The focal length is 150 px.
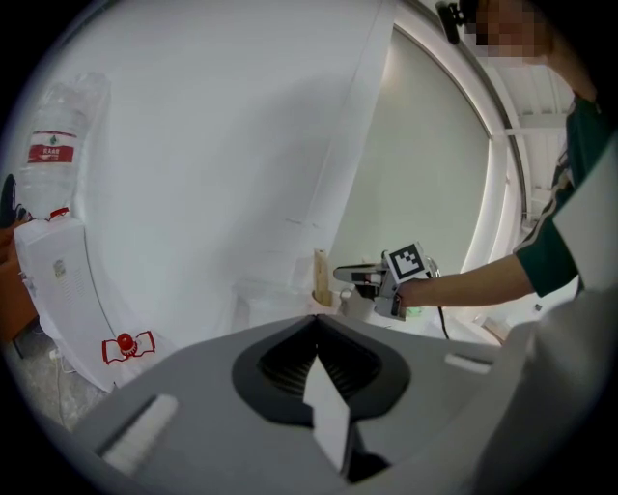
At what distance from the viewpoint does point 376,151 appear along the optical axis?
530 millimetres

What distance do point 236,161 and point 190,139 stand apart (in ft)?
0.49

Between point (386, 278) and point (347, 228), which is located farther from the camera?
point (347, 228)

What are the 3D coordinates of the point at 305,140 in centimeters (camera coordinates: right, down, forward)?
(-1.2, -27.3, 32.8)

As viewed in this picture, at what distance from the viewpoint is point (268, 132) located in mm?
305

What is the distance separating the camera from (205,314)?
1.275ft

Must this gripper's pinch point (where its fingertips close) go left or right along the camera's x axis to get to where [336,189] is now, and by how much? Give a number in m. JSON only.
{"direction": "right", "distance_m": 0.064}

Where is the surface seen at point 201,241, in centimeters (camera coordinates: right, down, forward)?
(-29.3, -1.3, 34.0)

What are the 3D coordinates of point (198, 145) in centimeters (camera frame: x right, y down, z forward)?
(-28.4, -25.6, 27.2)

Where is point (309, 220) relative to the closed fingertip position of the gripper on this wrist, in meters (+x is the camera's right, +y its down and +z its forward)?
(-0.010, -0.122, 0.279)

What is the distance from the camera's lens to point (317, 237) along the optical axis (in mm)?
406

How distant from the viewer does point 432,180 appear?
639 mm

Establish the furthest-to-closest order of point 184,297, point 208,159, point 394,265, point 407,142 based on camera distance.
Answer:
point 407,142
point 184,297
point 208,159
point 394,265

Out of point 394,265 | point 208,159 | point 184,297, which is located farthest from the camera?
point 184,297

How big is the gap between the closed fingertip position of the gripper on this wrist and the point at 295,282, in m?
0.33

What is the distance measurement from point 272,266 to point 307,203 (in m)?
0.20

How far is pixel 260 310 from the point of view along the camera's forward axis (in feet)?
1.18

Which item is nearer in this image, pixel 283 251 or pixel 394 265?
pixel 394 265

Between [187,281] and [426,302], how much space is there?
61.1 cm

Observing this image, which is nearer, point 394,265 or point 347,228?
point 394,265

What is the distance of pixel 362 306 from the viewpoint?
15.54 inches

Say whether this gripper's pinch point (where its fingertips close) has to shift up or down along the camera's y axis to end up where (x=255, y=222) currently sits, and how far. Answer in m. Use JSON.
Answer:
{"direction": "up", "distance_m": 0.114}

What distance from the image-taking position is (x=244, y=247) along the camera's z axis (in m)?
0.37

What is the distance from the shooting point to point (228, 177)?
1.034ft

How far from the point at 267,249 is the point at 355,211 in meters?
0.40

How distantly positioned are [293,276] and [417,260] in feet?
1.05

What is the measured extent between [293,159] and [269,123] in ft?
0.38
